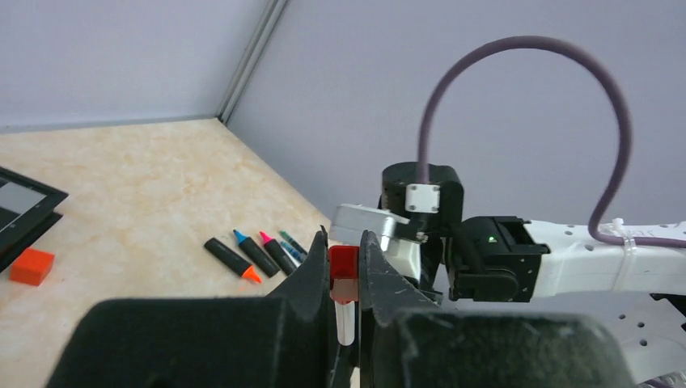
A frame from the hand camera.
1. Which is farther from the spot the photo was taken from, the point at (311, 133) or the point at (37, 114)?
A) the point at (37, 114)
B) the point at (311, 133)
B
2. Which is farther from the spot the photo was taken from, the point at (161, 230) or the point at (175, 18)?
A) the point at (175, 18)
B) the point at (161, 230)
A
3. Which is farther from the spot the photo was taken from, the point at (299, 107) or the point at (283, 222)?
A) the point at (283, 222)
B) the point at (299, 107)
B
4. Now find how far the point at (283, 222) is from the point at (175, 18).
A) 40.1 cm
B) 10.6 cm
C) 16.5 cm
D) 25.7 cm
A
5. Where along the depth axis is the point at (563, 217), counting from the camera?
A) 65.4 cm
B) 41.7 cm
C) 26.6 cm
A
